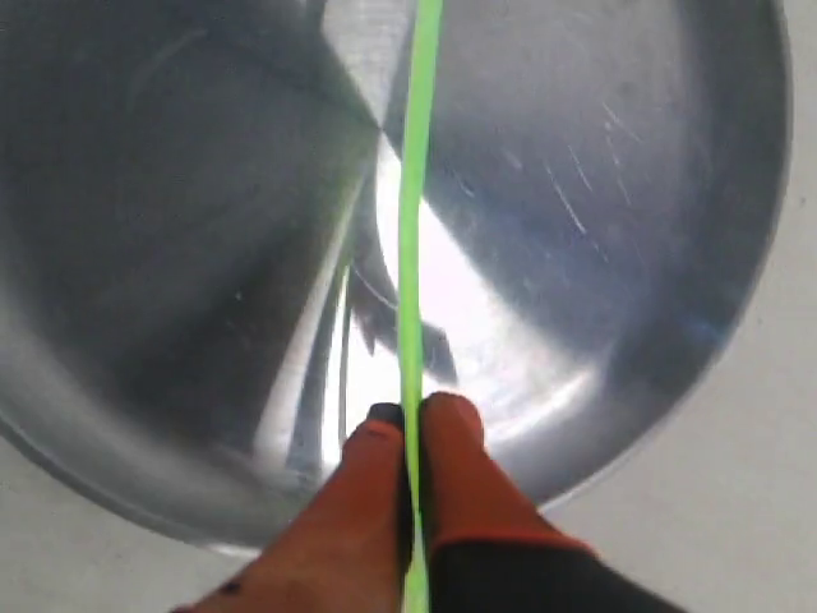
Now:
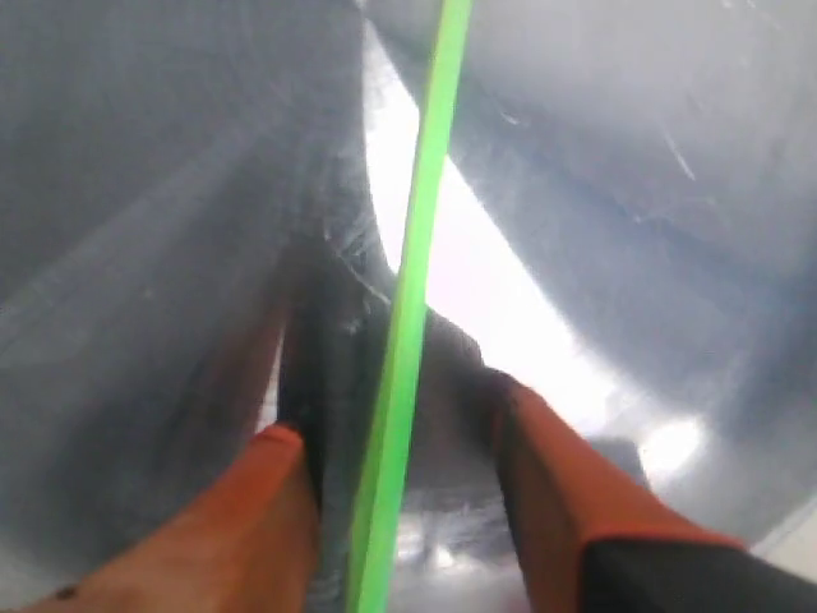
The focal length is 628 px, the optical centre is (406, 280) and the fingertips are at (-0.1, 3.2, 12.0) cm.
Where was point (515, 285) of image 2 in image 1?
[472, 292]
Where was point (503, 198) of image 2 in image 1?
[465, 242]
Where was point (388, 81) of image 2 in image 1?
[394, 166]
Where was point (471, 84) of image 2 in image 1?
[445, 171]
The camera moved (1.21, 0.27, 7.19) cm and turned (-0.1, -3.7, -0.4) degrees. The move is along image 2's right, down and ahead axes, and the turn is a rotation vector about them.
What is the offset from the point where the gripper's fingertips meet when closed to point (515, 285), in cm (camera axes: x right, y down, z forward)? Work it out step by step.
Same point in image 1: (472, 292)
Lens distortion: small
With the camera's turn undone = (472, 292) rotated by (0.1, 3.7, 0.4) degrees = (513, 292)
Parallax in y = 292 − 285 = 7 px, too small to triangulate
Depth ≈ 12.3 cm
Right of the camera = (x − centre x) × depth ÷ focal length = (515 − 406) × 12.3 ÷ 628 = 2.1 cm
Down from the camera = (y − centre y) × depth ÷ focal length = (285 − 280) × 12.3 ÷ 628 = 0.1 cm
Offset = (right, down, depth) − fingertips = (2.1, 0.1, 12.3) − (-0.1, 3.2, 12.0) = (2.2, -3.1, 0.3) cm
Between the fingers? no
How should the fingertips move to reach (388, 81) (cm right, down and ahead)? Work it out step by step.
Same point in image 1: (394, 166)
Lens distortion: small
With the camera's turn undone = (394, 166) rotated by (0.1, 3.7, 0.4) degrees = (435, 165)
Parallax in y = 165 − 81 = 84 px
Pixels from centre = 165 − 280 = -115 px
Depth = (focal length × move down − pixels from centre × move ahead) ÷ parallax = (628 × 0.27 − (-115) × 7.19) ÷ 84 = (169.56 − (-826.85)) ÷ 84 = 996.41 ÷ 84 = 11.9 cm
Right of the camera = (x − centre x) × depth ÷ focal length = (388 − 406) × 11.9 ÷ 628 = -0.3 cm
Down from the camera = (y − centre y) × depth ÷ focal length = (81 − 280) × 11.9 ÷ 628 = -3.8 cm
Offset = (right, down, depth) − fingertips = (-0.3, -3.8, 11.9) − (-0.1, 3.2, 12.0) = (-0.2, -7.0, -0.1) cm
Between the fingers? no
